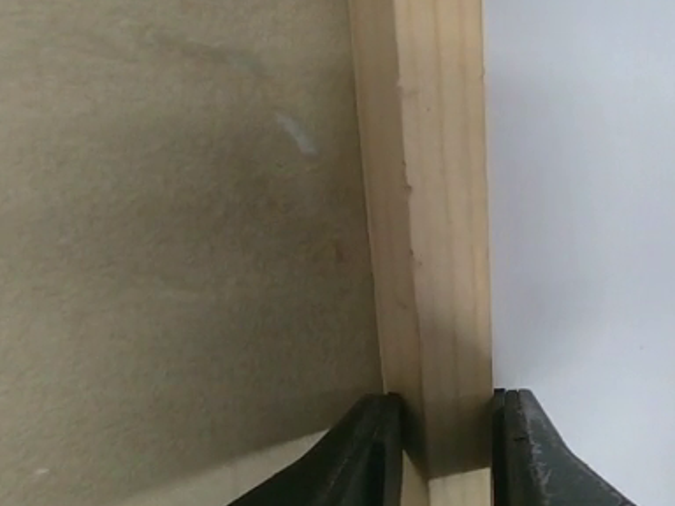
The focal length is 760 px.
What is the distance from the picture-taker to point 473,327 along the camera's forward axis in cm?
13.1

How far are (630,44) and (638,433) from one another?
3.81 inches

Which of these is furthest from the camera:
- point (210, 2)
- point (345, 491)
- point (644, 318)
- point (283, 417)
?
point (644, 318)

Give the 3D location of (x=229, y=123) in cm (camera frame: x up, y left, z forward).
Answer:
(2.0, 1.6, 12.6)

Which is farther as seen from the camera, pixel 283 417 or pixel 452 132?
pixel 283 417

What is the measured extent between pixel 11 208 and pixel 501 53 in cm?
8.3

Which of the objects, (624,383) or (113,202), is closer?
(113,202)

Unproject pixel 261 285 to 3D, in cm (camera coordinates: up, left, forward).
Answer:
(-0.6, 1.2, 13.6)

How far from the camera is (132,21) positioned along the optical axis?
0.384 feet

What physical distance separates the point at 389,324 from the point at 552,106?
5.2 centimetres

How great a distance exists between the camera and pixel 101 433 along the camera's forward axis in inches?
5.36

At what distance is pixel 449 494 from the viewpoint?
13.8cm

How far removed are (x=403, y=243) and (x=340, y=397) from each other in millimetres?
38

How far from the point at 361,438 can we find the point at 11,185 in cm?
6.2

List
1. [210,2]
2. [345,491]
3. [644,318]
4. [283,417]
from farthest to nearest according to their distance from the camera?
[644,318] > [283,417] > [210,2] > [345,491]

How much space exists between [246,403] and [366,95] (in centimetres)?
5.9

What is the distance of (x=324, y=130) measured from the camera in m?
0.130

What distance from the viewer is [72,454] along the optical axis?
13.6cm

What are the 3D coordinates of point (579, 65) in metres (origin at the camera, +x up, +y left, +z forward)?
(0.036, -0.047, 0.141)

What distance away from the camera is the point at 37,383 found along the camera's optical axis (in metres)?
0.130

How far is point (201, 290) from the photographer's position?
133 mm

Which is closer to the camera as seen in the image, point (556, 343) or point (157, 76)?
point (157, 76)

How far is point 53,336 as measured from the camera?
128 mm
